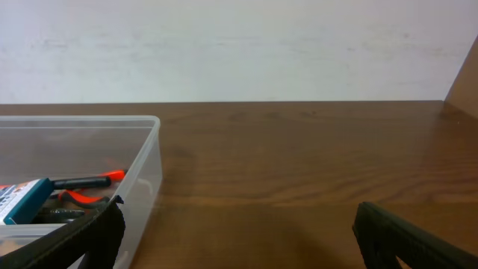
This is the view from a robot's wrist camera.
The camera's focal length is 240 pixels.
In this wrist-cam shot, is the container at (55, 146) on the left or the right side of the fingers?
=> left
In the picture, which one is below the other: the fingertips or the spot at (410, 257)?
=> the spot at (410, 257)
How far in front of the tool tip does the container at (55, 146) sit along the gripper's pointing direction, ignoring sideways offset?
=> 23 cm
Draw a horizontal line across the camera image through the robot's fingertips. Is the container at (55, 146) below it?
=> no
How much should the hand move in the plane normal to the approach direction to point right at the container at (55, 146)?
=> 26 cm to the left, then 9 cm down
